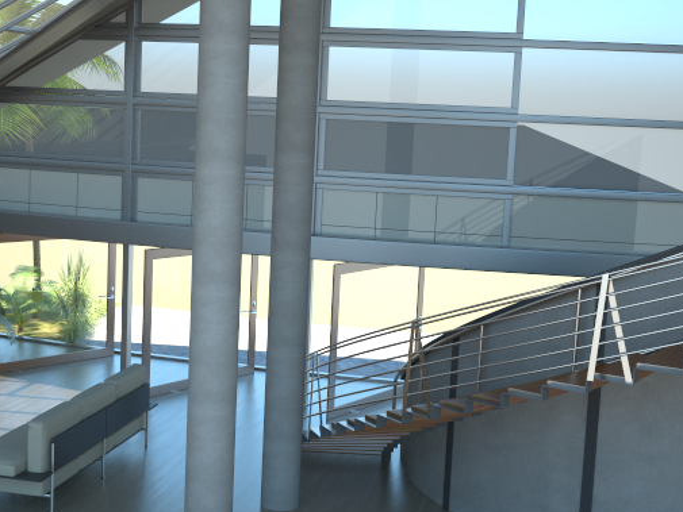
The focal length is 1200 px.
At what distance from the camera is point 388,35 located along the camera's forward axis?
48.6ft

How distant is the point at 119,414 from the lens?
1255 centimetres

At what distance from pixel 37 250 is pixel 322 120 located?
15.5 ft

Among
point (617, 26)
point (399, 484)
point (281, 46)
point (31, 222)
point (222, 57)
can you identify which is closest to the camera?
point (222, 57)

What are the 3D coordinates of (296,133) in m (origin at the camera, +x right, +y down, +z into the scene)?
(-0.42, -1.14, 11.11)

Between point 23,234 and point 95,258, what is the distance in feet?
5.36

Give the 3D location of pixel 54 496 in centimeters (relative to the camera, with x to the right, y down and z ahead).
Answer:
(-281, 236, 1162)

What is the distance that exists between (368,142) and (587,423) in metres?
5.77

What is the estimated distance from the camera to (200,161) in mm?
8927

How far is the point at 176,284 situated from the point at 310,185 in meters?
5.08

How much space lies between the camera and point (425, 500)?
1211cm

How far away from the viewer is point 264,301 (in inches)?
934

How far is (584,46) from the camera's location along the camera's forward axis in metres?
14.5

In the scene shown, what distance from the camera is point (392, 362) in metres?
16.2

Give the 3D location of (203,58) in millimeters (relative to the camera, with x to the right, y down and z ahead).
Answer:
(-1020, -1457, 8839)

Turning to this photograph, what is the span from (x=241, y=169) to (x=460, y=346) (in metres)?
3.56

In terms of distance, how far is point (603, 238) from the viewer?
14.8 m

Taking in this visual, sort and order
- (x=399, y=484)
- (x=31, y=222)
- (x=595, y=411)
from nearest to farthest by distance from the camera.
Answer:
(x=595, y=411), (x=399, y=484), (x=31, y=222)

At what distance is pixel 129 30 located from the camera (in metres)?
15.6

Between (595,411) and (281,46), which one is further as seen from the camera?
(281,46)

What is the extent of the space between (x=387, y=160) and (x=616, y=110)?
2.82m

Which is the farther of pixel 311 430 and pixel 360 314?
pixel 360 314

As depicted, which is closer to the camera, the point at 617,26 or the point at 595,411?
the point at 595,411
